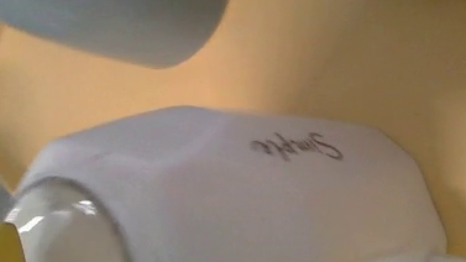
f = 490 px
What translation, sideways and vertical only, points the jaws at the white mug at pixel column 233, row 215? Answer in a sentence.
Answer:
The end effector points straight at the white mug at pixel column 233, row 215 after shifting 3 millimetres to the left and 9 millimetres up.
